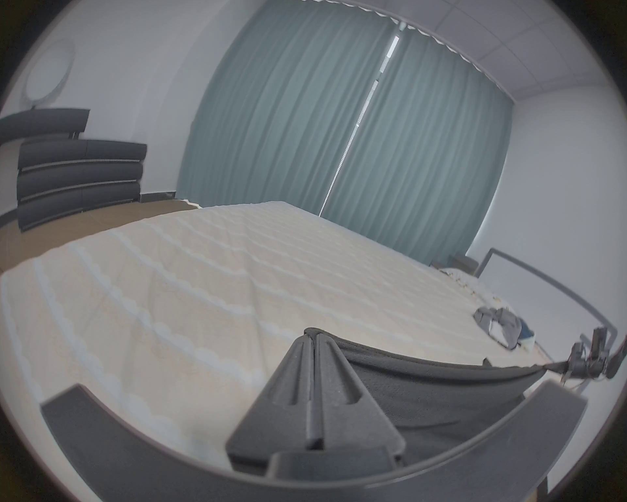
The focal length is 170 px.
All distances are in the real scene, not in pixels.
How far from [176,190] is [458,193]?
120.80 inches

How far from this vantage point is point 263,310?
0.735 ft

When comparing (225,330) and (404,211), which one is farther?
(404,211)

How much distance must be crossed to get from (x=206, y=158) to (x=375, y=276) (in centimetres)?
192.3

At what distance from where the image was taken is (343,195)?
58.32 inches

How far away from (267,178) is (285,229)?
1118mm

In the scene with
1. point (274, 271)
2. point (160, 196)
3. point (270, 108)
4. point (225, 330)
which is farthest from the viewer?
point (160, 196)

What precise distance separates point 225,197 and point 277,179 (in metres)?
0.593

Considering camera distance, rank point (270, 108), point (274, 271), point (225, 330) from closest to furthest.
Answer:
point (225, 330), point (274, 271), point (270, 108)

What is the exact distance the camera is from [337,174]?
1.426m

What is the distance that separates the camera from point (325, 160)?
139.5cm

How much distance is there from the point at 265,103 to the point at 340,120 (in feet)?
2.368

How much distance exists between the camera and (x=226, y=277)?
256 mm

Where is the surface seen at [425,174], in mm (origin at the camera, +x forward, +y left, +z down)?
(1323, -1046, -709)

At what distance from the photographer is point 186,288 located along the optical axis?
19.7 centimetres

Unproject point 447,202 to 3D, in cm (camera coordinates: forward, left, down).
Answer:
(138.3, -132.8, -48.7)

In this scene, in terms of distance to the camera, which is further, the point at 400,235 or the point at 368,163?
the point at 400,235

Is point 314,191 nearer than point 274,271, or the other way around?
point 274,271

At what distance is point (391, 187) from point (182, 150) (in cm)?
218.3

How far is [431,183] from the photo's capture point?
134.4cm

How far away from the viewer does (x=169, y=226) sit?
0.984 feet

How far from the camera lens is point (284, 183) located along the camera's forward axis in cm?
150.1

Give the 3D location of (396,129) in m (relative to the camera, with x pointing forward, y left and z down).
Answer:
(1.217, -0.736, -1.082)
